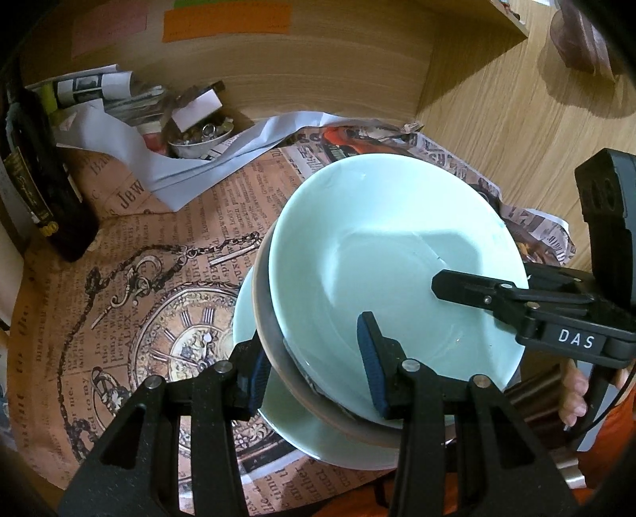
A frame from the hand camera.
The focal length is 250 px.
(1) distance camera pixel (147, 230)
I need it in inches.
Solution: 8.6
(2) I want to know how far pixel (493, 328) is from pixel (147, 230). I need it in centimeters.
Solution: 31.9
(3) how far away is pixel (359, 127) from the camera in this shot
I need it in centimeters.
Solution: 46.9
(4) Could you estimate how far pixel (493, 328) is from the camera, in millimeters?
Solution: 117
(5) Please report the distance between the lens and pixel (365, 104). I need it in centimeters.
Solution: 42.9
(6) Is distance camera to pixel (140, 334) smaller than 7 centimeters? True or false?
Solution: False.
